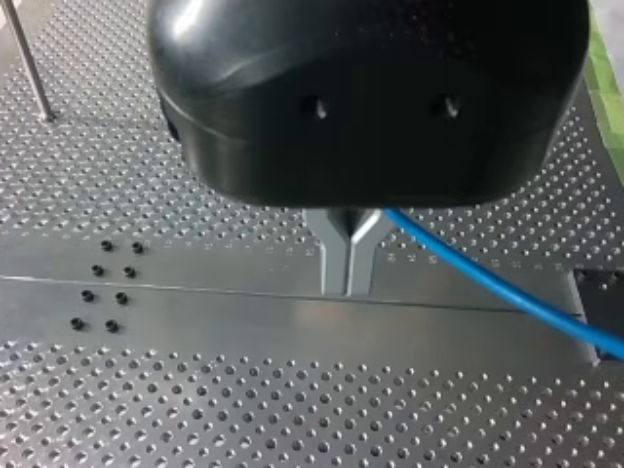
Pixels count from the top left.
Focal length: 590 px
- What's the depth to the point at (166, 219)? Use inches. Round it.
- Its depth is about 24 inches.
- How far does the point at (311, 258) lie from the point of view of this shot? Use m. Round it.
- Somewhere near 0.57 metres.
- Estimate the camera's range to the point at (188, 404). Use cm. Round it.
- Around 47 centimetres.
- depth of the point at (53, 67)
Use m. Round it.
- The point at (53, 67) sits about 0.77 metres away.
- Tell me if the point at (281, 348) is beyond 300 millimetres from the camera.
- Yes
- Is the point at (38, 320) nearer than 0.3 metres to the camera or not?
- No
